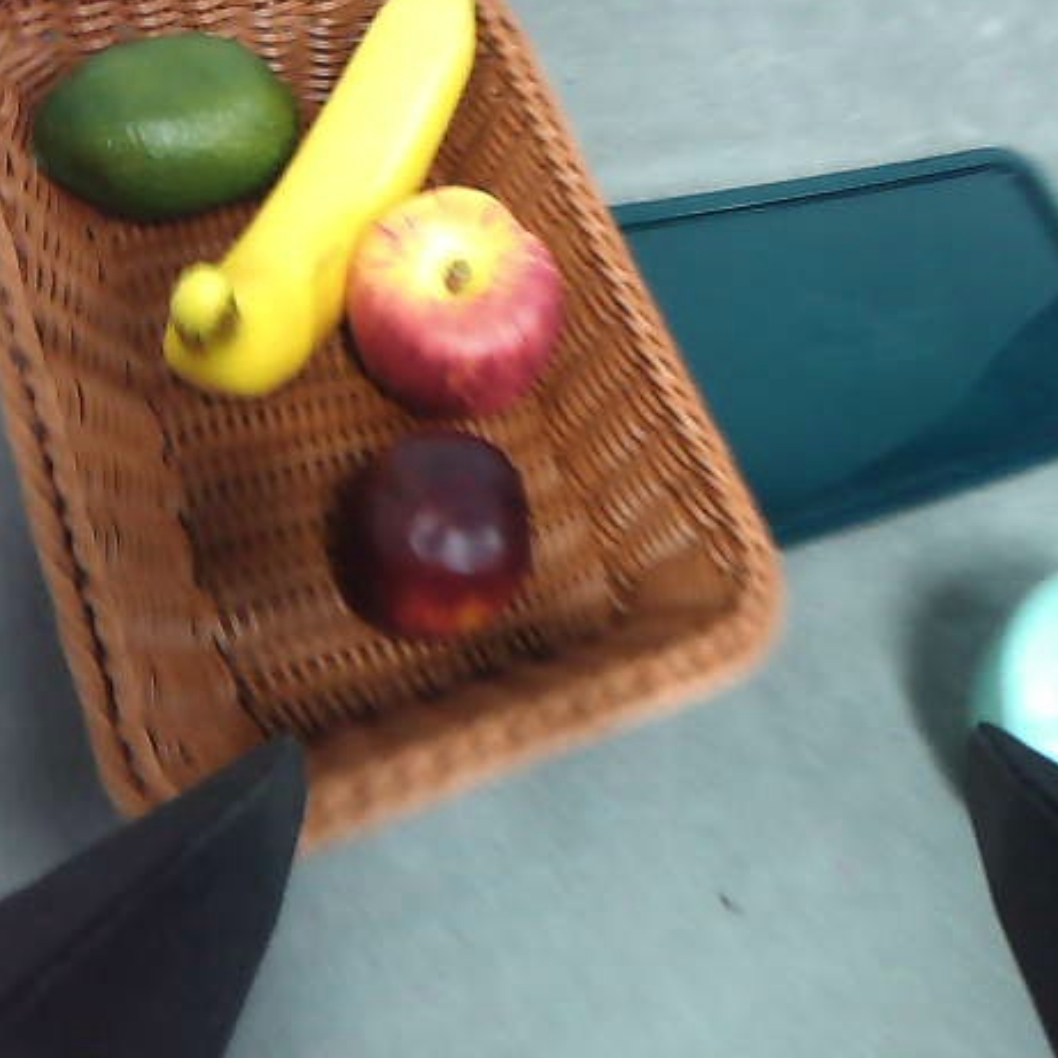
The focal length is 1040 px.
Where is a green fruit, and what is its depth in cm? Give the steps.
Position in the image: (170, 127)
Edges: (150, 40), (179, 214)
Size in the image = √((179 − 150)² + (214 − 40)²) = 176 px
Physical size ≈ 5.6 cm
Depth = focal length × physical size ÷ size in the image = 1040 × 5.6 ÷ 176 = 33.1 cm
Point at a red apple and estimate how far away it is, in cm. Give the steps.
Position in the image: (450, 288)
Edges: (372, 226), (531, 385)
Size in the image = √((531 − 372)² + (385 − 226)²) = 225 px
Physical size ≈ 6.9 cm
Depth = focal length × physical size ÷ size in the image = 1040 × 6.9 ÷ 225 = 31.9 cm
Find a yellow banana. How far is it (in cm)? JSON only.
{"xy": [251, 313], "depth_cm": 30.0}
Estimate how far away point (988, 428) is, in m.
0.46
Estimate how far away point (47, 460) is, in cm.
28.1
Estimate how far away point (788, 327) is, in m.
0.45
